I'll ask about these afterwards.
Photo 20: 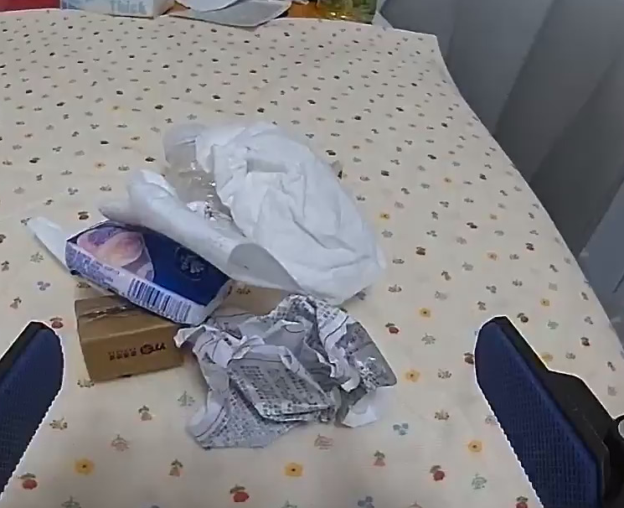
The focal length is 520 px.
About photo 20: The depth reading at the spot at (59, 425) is two hundred one millimetres.
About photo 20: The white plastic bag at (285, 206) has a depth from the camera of two hundred sixty millimetres.
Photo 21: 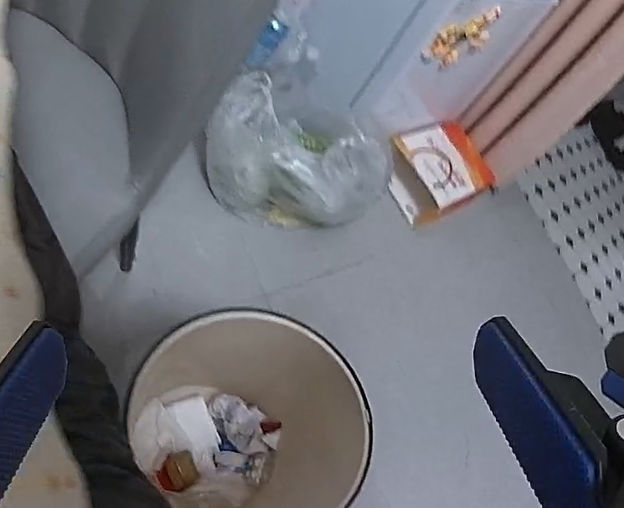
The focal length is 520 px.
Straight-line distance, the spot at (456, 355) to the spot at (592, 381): five hundred thirty-one millimetres.
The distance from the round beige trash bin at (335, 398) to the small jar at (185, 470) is two hundred thirty-three millimetres.
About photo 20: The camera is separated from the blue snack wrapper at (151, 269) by two hundred twenty-one millimetres.
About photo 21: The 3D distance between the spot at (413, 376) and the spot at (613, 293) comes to nine hundred forty-one millimetres.
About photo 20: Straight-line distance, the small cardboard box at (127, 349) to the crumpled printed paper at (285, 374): seventy-four millimetres.
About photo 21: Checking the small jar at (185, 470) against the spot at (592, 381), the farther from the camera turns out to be the spot at (592, 381).
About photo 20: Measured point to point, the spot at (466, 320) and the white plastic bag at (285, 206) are one hundred twenty-eight millimetres apart.
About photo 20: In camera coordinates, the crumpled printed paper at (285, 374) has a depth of one hundred ninety-three millimetres.
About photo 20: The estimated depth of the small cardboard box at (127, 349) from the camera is two hundred sixteen millimetres.
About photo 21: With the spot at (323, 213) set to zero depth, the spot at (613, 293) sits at five hundred forty-nine millimetres.
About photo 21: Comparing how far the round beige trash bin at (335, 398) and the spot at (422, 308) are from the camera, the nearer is the round beige trash bin at (335, 398).
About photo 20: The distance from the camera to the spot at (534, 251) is three hundred fifty-three millimetres.
